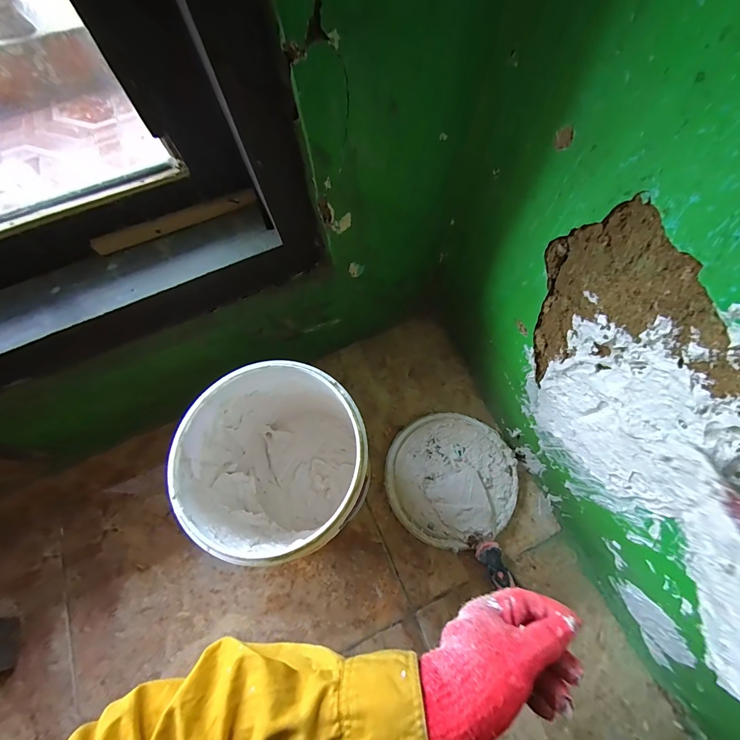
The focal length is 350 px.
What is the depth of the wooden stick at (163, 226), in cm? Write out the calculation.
Edge pixels: (92, 249), (256, 195)
True size: about 18.3 cm
Size in pixels = sqrt((256 - 92)^2 + (249 - 195)^2) = 173 px
Distance = focal length * true size / size in pixels = 350 * 18.3 / 173 = 37.0 cm
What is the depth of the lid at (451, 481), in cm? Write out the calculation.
Edge pixels: (451, 412), (451, 550)
True size: about 19.1 cm
Size in pixels = 550 - 412 = 138 px
Distance = focal length * true size / size in pixels = 350 * 19.1 / 138 = 48.4 cm
